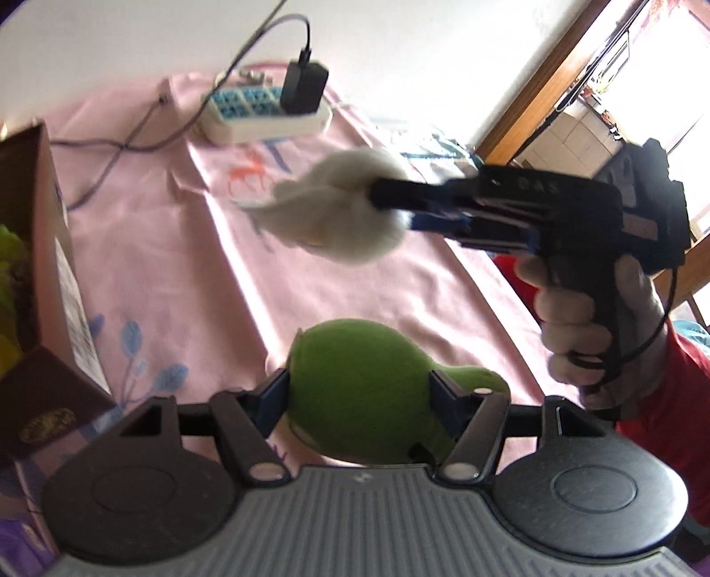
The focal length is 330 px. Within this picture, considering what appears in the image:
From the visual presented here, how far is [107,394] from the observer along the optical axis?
0.16m

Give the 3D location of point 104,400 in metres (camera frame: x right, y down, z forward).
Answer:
(-0.169, 0.068, 0.155)

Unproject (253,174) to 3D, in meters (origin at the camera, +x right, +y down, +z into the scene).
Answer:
(-0.122, -0.130, 0.328)

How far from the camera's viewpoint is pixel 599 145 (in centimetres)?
175.2

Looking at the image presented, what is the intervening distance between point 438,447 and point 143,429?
107 millimetres

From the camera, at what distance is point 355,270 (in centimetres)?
31.7

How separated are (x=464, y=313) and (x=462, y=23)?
0.77m

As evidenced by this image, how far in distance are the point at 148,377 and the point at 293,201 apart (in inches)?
6.33

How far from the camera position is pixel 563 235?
0.528ft

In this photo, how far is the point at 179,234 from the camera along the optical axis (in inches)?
10.19

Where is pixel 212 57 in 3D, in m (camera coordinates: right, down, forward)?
(-0.253, -0.389, 0.394)

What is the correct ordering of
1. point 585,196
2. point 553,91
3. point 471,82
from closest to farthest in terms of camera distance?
1. point 585,196
2. point 471,82
3. point 553,91

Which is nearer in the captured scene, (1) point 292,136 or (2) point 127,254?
(2) point 127,254

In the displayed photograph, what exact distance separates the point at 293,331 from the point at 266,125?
0.25m

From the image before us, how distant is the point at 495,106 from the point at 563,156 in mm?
1421

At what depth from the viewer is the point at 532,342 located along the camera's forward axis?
1.204 ft

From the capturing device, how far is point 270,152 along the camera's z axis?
14.09 inches

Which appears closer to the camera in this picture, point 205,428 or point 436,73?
point 205,428

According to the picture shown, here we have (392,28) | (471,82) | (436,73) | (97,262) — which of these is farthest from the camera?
(471,82)

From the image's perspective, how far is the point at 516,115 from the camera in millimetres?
1114

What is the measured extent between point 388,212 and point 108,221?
25.8 cm

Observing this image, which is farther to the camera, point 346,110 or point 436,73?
point 436,73

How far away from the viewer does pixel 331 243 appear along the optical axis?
0.19 meters
